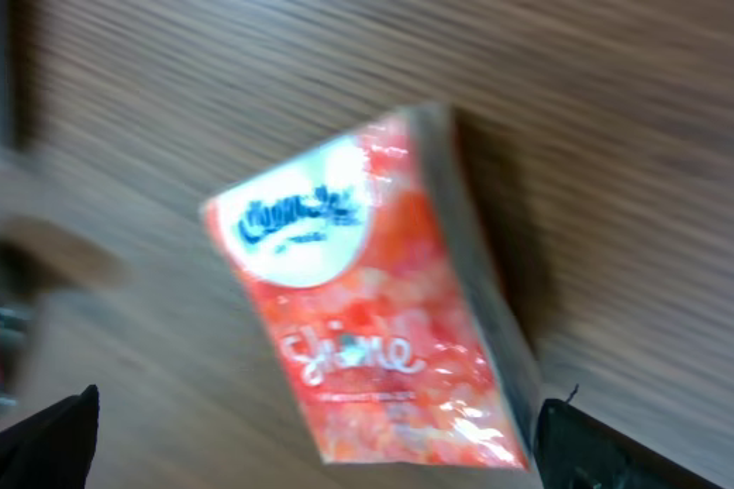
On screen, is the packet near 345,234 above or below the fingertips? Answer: Above
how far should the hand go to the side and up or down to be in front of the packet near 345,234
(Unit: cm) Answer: Right: 0.6 cm, up: 3.9 cm
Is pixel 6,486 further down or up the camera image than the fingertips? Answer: Down
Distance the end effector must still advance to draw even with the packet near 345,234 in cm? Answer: 0.7 cm
